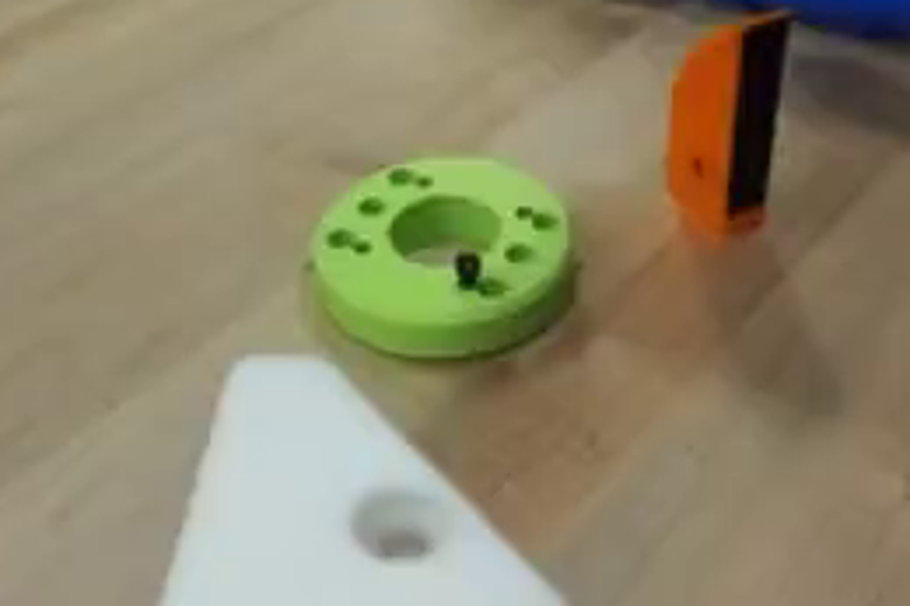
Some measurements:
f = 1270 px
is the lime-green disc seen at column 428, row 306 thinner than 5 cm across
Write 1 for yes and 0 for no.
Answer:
0
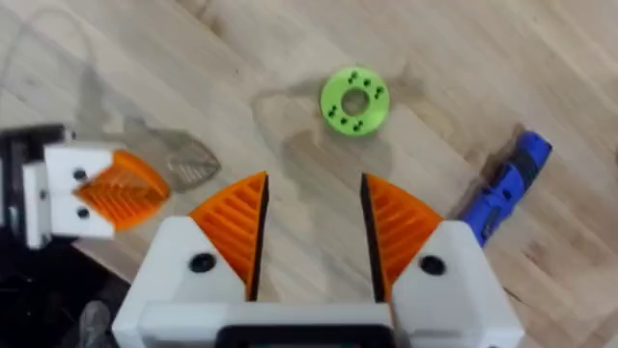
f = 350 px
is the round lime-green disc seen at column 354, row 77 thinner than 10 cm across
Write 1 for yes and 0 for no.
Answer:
1
